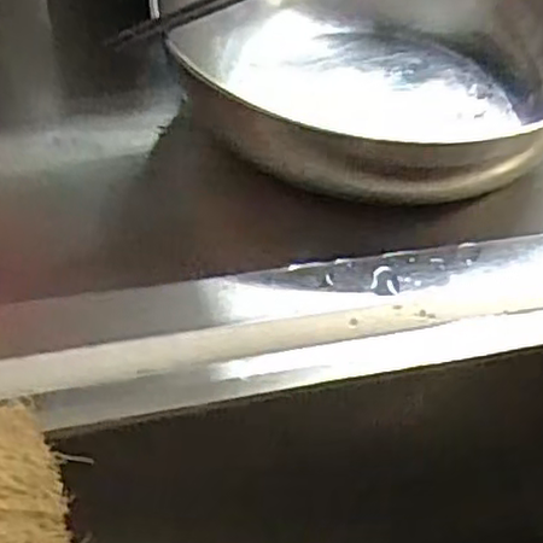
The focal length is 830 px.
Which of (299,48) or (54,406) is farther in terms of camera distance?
(299,48)

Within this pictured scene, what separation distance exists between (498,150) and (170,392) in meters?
0.23

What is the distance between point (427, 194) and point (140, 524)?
0.29 meters

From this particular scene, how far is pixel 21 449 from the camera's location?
0.35 metres

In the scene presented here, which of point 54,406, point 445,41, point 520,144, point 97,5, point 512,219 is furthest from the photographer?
point 97,5

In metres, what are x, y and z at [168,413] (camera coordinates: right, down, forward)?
(-0.048, 0.066, 0.388)

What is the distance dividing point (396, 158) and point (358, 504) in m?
0.26

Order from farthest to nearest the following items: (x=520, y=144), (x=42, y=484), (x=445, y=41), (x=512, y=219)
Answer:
(x=445, y=41), (x=512, y=219), (x=520, y=144), (x=42, y=484)

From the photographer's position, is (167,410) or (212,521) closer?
(167,410)

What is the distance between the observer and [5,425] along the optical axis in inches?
14.31

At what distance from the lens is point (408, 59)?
2.140ft

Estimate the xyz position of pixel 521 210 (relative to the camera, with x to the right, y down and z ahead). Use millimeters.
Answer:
(173, -42, 560)

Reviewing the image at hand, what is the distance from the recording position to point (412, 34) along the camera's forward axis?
0.65m

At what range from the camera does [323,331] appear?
419 mm

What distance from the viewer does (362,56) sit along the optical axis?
0.67 meters

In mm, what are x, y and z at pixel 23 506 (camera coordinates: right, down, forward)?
(-99, 94, 337)

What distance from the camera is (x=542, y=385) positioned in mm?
507

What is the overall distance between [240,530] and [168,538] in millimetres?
50

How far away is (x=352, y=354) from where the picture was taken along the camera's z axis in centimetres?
41.2

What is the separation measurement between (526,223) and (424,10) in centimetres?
18.7

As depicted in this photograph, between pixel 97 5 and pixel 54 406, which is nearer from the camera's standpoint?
pixel 54 406

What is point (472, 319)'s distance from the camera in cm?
42.5

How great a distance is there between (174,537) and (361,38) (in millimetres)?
411
